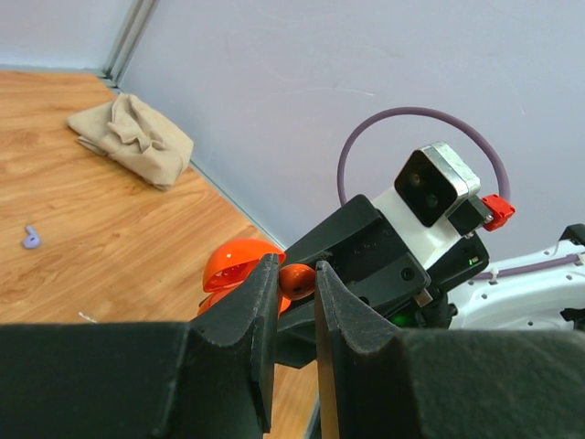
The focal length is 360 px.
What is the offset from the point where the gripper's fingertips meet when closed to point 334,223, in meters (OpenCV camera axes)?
(0.023, -0.018, 0.077)

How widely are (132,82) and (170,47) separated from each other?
131mm

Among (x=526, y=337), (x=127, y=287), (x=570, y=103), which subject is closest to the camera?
(x=526, y=337)

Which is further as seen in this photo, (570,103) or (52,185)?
(570,103)

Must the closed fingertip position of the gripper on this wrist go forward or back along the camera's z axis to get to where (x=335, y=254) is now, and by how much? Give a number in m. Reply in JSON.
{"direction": "forward", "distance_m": 0.084}

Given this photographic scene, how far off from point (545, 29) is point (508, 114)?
13.0cm

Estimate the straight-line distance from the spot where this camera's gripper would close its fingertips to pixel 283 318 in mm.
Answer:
52

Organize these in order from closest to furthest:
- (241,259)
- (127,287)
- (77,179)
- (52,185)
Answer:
(241,259), (127,287), (52,185), (77,179)

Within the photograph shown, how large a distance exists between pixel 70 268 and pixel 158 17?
0.58 metres

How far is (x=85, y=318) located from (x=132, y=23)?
2.081 feet

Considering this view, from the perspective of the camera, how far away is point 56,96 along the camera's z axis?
603 millimetres

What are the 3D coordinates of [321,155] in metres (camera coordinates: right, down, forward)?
(0.047, -0.139, 0.733)

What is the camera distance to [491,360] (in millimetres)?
32

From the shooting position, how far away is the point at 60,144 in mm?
537

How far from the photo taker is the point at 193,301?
0.50 m

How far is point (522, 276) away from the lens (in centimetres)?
36.3

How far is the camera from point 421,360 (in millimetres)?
32

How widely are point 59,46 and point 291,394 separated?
2.395 ft

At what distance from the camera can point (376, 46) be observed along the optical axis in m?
0.63

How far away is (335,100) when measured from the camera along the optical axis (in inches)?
27.06

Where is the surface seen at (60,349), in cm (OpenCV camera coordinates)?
(-2.2, 1.2, 3.3)

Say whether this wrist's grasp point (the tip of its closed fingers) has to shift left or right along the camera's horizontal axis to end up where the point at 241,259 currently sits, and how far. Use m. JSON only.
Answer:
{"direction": "left", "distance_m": 0.025}

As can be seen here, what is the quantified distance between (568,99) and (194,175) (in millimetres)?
667

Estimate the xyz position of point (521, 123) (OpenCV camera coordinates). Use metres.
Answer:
(0.381, -0.170, 0.602)

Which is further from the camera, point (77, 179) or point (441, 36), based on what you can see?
point (441, 36)

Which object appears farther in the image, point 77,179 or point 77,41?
point 77,41

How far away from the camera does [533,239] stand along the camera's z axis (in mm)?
663
